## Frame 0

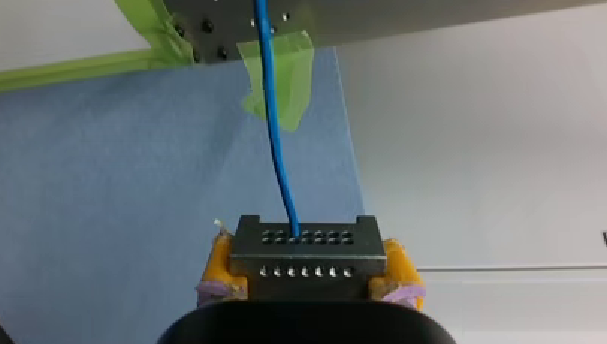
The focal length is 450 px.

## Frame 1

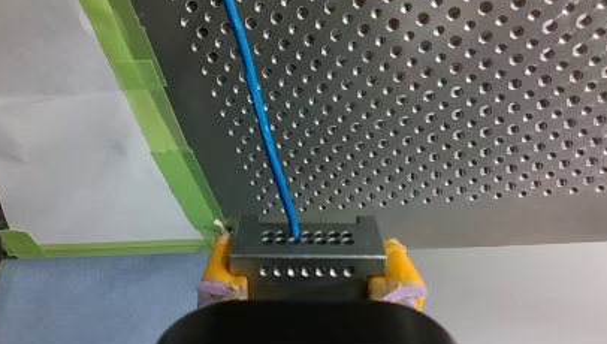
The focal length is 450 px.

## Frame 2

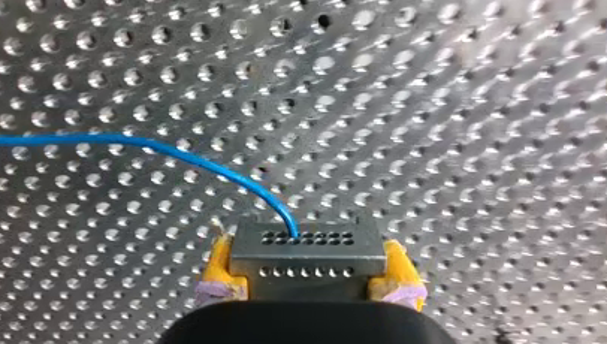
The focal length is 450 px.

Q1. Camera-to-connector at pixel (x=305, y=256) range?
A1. 11.5 centimeters.

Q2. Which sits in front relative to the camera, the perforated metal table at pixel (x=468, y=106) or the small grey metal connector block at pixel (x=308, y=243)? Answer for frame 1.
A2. The small grey metal connector block is the nearer one.

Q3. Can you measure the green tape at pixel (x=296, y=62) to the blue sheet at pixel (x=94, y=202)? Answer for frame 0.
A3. About 40.4 centimeters.

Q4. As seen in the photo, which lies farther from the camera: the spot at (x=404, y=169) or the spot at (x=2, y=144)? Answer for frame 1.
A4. Farther: the spot at (x=2, y=144)

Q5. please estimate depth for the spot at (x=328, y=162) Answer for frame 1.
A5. The depth is 40.5 centimeters.

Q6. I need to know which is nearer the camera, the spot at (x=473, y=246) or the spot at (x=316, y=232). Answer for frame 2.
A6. It's the spot at (x=316, y=232).

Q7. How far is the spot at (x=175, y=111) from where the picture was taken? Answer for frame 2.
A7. It's 24.7 centimeters away.

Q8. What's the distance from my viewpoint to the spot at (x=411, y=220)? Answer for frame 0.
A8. 71.0 centimeters, roughly.

